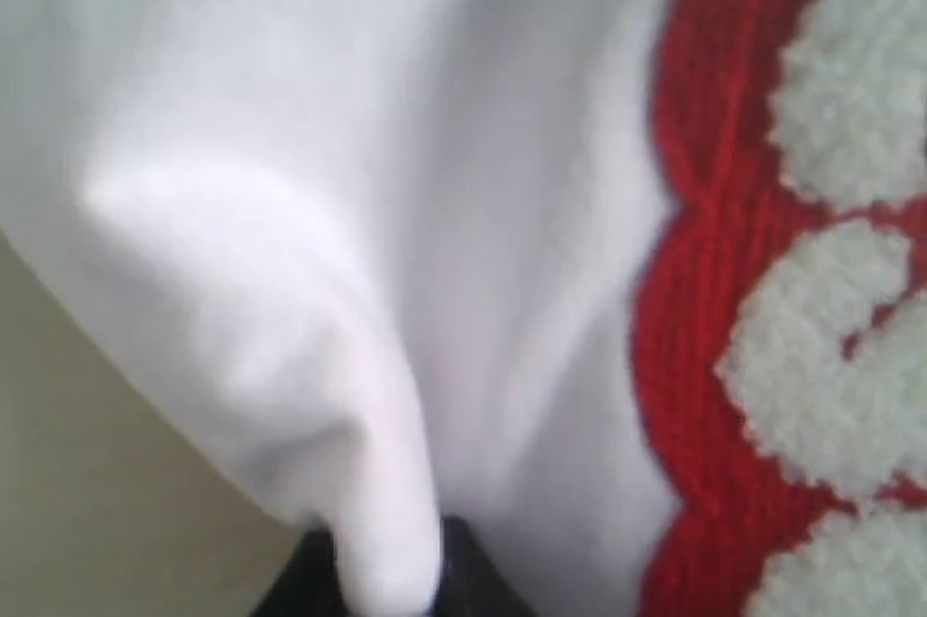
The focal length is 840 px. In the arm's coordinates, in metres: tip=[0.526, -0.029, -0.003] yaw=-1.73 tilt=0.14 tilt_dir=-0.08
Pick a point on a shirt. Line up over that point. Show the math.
Shirt: pixel (389, 534)
Where the gripper would land: (387, 582)
Offset right in the image ≈ 0.001 m
Offset up in the image ≈ 0.014 m
Image right, in the arm's axes = (cos(yaw), sin(yaw)) = (cos(-1.73), sin(-1.73)) = (-0.159, -0.987)
Image up, in the arm's axes = (-sin(yaw), cos(yaw)) = (0.987, -0.159)
Move = offset right × image right + offset up × image up = 0.001 × (-0.159, -0.987) + 0.014 × (0.987, -0.159) = (0.014, -0.003) m
New position = tip + move = (0.526, -0.029) + (0.014, -0.003) = (0.540, -0.032) m
Length of the move = √(0.014² + (-0.003)²) = 0.014 m
Lined up before the move (within 0.02 m)? 0.014 < 0.02, so yes
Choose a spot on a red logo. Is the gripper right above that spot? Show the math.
Red logo: pixel (696, 416)
Where the gripper would land: (387, 582)
Offset right in the image ≈ 0.042 m
Offset up in the image ≈ 0.025 m
Image right, in the arm's axes = (cos(yaw), sin(yaw)) = (cos(-1.73), sin(-1.73)) = (-0.159, -0.987)
Image up, in the arm's axes = (-sin(yaw), cos(yaw)) = (0.987, -0.159)
Move = offset right × image right + offset up × image up = 0.042 × (-0.159, -0.987) + 0.025 × (0.987, -0.159) = (0.018, -0.045) m
New position = tip + move = (0.526, -0.029) + (0.018, -0.045) = (0.544, -0.074) m
Length of the move = √(0.018² + (-0.045)²) = 0.048 m
Lined up (within 0.02 m)? 0.048 ≥ 0.02, so no
